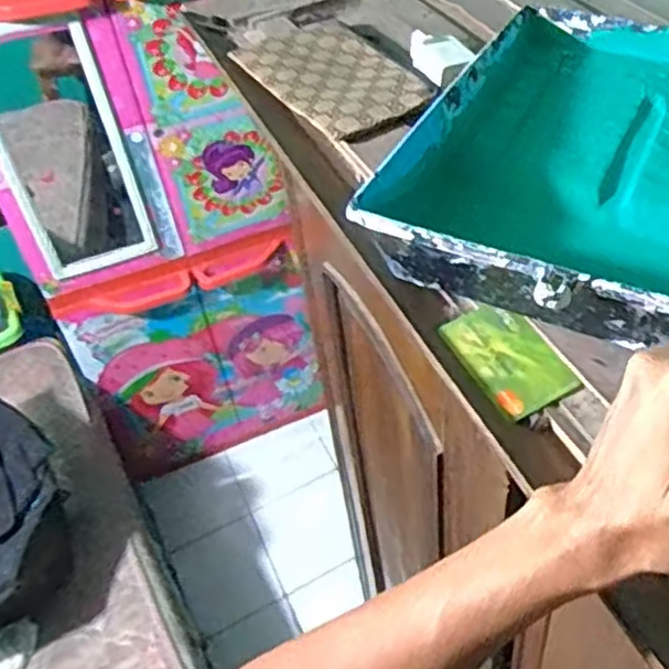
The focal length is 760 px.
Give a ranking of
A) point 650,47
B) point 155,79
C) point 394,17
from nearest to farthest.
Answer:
point 650,47
point 394,17
point 155,79

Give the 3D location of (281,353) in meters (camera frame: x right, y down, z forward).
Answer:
(-0.163, 0.051, 2.568)

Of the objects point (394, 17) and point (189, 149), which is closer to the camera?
point (394, 17)

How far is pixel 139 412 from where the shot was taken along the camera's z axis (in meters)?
2.47

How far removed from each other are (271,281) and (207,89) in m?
0.66

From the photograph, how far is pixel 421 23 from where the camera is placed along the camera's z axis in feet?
2.68

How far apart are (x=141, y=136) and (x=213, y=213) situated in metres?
0.27

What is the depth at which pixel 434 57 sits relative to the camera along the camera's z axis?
0.70m

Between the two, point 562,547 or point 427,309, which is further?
point 427,309

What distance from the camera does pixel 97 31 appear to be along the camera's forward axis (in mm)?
1636

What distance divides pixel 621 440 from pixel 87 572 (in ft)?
5.57

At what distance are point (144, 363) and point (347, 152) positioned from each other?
176.7cm

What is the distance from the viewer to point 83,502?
1.79 meters

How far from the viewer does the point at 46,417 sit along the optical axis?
2.23m

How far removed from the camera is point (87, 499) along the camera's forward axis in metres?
1.79

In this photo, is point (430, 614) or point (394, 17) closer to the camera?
point (430, 614)

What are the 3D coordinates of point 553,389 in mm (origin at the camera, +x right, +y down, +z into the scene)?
(133, 33, 454)

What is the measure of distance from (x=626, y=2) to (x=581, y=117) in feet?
1.08

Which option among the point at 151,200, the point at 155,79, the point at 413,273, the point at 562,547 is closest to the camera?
the point at 562,547

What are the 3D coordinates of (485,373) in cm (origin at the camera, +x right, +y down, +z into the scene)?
(9.4, 2.3, 46.9)

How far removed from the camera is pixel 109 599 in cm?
179.8

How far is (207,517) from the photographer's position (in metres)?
2.59

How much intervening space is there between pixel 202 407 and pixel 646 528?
2.35 metres
